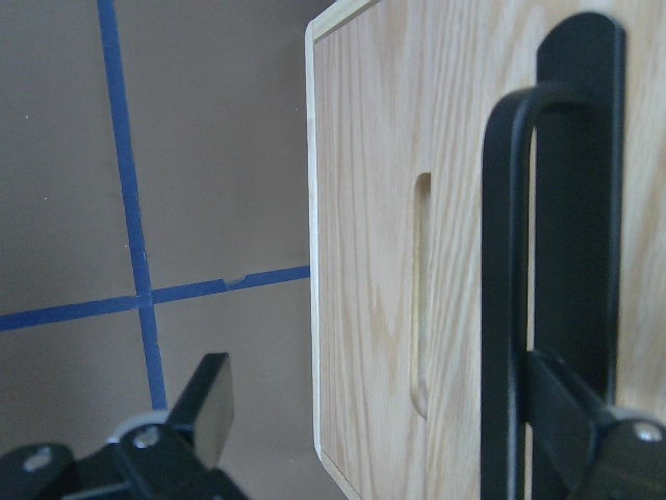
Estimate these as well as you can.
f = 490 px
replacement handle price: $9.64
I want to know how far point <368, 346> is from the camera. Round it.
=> 30 cm.
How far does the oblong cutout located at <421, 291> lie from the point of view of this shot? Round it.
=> 25 cm.
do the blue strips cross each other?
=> yes, two blue strips cross on the left side.
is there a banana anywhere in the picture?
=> no, there isn't
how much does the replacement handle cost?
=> the replacement handle costs $9.64.
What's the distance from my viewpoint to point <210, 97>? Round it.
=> 33 cm.
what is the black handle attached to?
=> it's on the light wooden panel.
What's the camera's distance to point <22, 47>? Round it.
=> 28 cm.
